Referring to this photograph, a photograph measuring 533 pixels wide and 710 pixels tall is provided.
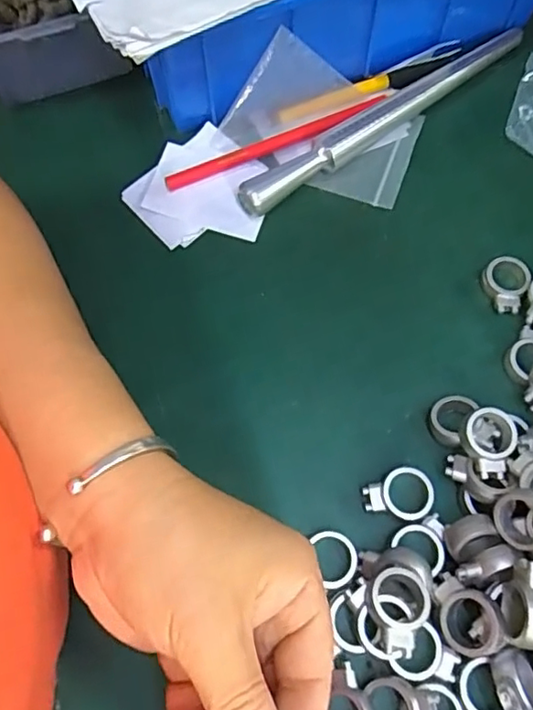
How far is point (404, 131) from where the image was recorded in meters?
0.373

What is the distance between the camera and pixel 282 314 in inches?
13.15

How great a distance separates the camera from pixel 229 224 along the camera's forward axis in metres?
0.350

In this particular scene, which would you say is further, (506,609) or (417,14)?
(417,14)

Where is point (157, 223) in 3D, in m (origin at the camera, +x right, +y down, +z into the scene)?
(-0.067, -0.081, 0.351)

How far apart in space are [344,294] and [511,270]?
99mm

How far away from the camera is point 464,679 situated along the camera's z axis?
251 mm

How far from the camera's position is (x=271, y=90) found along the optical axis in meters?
0.356

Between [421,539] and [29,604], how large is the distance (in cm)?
17.4

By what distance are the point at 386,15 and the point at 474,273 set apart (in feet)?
0.552

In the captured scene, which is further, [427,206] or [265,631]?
[427,206]

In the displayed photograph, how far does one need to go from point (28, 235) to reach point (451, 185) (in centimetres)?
24.9

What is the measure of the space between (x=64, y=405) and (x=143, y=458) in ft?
0.119

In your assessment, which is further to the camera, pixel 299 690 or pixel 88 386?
pixel 88 386

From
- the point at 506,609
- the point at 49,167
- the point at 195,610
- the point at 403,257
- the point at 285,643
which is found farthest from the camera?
the point at 49,167

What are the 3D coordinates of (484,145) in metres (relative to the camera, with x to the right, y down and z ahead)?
(0.140, -0.135, 0.361)

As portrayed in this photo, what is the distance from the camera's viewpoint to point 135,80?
1.309 feet

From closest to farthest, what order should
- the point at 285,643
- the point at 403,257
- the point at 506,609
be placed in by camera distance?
the point at 285,643, the point at 506,609, the point at 403,257

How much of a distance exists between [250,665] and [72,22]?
1.184 ft

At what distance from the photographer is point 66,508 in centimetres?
20.9

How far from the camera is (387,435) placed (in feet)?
0.985

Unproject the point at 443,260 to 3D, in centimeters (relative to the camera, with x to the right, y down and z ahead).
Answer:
(10.7, -5.7, 34.0)

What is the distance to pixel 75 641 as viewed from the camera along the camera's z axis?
0.852 feet
